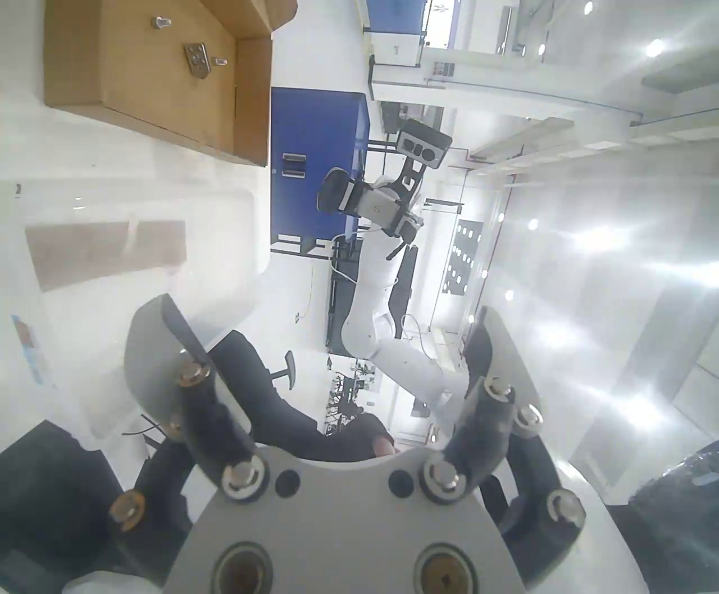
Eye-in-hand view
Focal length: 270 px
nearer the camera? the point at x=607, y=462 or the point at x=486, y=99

point at x=607, y=462

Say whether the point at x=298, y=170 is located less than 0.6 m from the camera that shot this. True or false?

false

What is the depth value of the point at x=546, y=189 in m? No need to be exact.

6.1

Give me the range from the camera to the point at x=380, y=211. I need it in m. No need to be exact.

0.4

